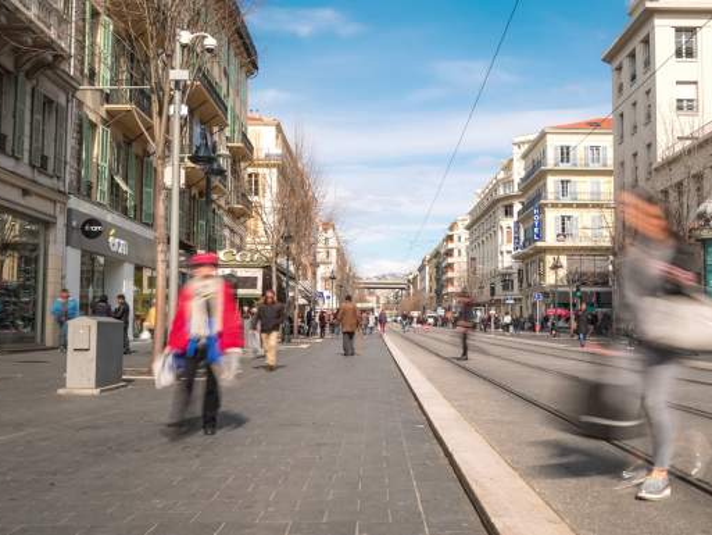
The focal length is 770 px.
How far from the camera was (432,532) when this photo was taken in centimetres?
400

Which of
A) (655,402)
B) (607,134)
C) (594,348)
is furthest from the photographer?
(607,134)

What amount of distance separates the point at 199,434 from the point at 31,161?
51.8ft

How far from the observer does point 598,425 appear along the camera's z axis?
462 centimetres

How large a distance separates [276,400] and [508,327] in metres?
54.2

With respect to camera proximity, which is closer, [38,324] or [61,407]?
[61,407]

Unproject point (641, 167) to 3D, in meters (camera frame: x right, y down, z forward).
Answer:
(17.92, -6.26, 47.78)

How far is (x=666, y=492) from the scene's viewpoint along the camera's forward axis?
4.45 metres

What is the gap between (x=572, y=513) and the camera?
4224 millimetres

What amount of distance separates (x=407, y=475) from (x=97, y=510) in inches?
80.5

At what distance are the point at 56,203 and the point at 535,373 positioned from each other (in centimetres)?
1437

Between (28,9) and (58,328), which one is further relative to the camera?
(58,328)

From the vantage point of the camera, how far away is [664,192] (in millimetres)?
40586

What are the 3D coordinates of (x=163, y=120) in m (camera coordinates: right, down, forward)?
(-3.56, -2.72, 14.45)

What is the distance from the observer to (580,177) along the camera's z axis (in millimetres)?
72446

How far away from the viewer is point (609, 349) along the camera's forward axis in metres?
5.01

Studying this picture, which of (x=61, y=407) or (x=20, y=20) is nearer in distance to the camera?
(x=61, y=407)

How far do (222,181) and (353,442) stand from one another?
111 feet

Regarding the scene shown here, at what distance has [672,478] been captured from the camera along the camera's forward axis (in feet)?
16.8

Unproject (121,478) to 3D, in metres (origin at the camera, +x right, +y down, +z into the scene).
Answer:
(-1.59, 1.43, 5.31)

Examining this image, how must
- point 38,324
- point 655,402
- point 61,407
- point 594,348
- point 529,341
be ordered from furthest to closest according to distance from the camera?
1. point 529,341
2. point 38,324
3. point 61,407
4. point 594,348
5. point 655,402

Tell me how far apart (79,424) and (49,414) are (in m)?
0.92

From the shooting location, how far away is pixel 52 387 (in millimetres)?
11566
